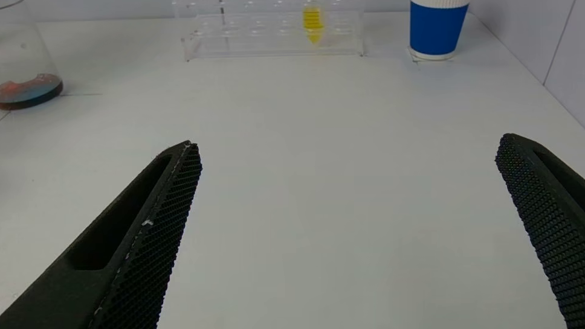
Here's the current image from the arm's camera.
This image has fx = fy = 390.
measured depth of the spot at pixel [82, 79] ... 50.2 cm
farther from lens, the spot at pixel [40, 134] or the spot at pixel [429, 169] ... the spot at pixel [40, 134]
viewer distance to the spot at pixel [427, 215] ... 28.5 cm
viewer distance to the spot at pixel [222, 236] ... 28.4 cm
larger camera distance the spot at pixel [38, 273] or the spot at pixel [134, 119] ... the spot at pixel [134, 119]
